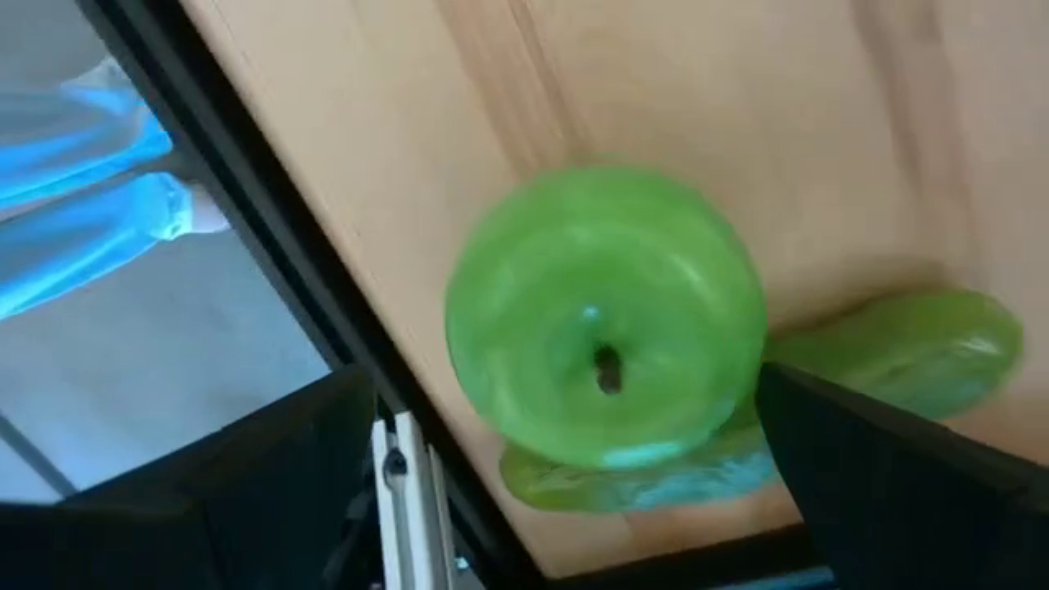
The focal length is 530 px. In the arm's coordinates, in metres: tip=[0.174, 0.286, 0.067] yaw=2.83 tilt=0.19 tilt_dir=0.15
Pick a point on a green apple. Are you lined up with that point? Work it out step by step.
Green apple: pixel (605, 320)
Going straight down, the gripper lands at: (579, 337)
Offset right in the image ≈ 0.006 m
Offset up in the image ≈ 0.005 m
Image right, in the arm's axes = (cos(yaw), sin(yaw)) = (cos(2.83), sin(2.83)) = (-0.952, 0.307)
Image up, in the arm's axes = (-sin(yaw), cos(yaw)) = (-0.307, -0.952)
Move = offset right × image right + offset up × image up = 0.006 × (-0.952, 0.307) + 0.005 × (-0.307, -0.952) = (-0.007, -0.003) m
New position = tip + move = (0.174, 0.286) + (-0.007, -0.003) = (0.167, 0.283) m
Length of the move = √((-0.007)² + (-0.003)²) = 0.008 m
Lined up (within 0.02 m)? 0.008 < 0.02, so yes
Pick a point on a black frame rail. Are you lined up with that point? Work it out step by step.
Black frame rail: pixel (292, 264)
Going straight down, the gripper lands at: (579, 337)
Offset right in the image ≈ -0.103 m
Offset up in the image ≈ -0.007 m (measured parallel to the ground, though from here the point appears above the landing spot)
Image right, in the arm's axes = (cos(yaw), sin(yaw)) = (cos(2.83), sin(2.83)) = (-0.952, 0.307)
Image up, in the arm's axes = (-sin(yaw), cos(yaw)) = (-0.307, -0.952)
Move = offset right × image right + offset up × image up = -0.103 × (-0.952, 0.307) + (-0.007) × (-0.307, -0.952) = (0.100, -0.025) m
New position = tip + move = (0.174, 0.286) + (0.100, -0.025) = (0.274, 0.261) m
Length of the move = √(0.100² + (-0.025)²) = 0.103 m
Lined up (within 0.02 m)? 0.103 ≥ 0.02, so no
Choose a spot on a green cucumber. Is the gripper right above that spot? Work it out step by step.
Green cucumber: pixel (895, 354)
Going straight down, the gripper lands at: (579, 337)
Offset right in the image ≈ 0.092 m
Offset up in the image ≈ -0.019 m
Image right, in the arm's axes = (cos(yaw), sin(yaw)) = (cos(2.83), sin(2.83)) = (-0.952, 0.307)
Image up, in the arm's axes = (-sin(yaw), cos(yaw)) = (-0.307, -0.952)
Move = offset right × image right + offset up × image up = 0.092 × (-0.952, 0.307) + (-0.019) × (-0.307, -0.952) = (-0.082, 0.046) m
New position = tip + move = (0.174, 0.286) + (-0.082, 0.046) = (0.092, 0.332) m
Length of the move = √((-0.082)² + 0.046²) = 0.094 m
Lined up (within 0.02 m)? 0.094 ≥ 0.02, so no
